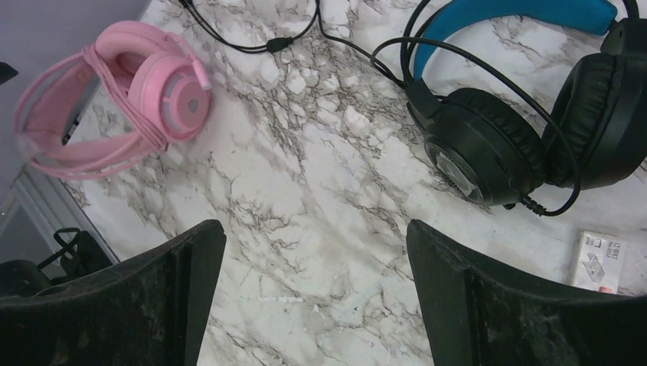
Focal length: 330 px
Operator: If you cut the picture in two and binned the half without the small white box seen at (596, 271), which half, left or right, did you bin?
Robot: left
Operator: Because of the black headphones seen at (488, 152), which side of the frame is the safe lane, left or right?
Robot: left
